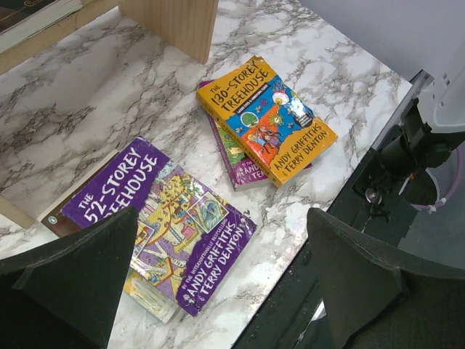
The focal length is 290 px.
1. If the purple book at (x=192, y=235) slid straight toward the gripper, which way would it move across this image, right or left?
right
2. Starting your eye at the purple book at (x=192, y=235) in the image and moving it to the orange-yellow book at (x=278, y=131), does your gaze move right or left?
right
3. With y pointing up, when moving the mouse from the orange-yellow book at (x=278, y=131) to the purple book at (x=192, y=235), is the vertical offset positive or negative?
negative
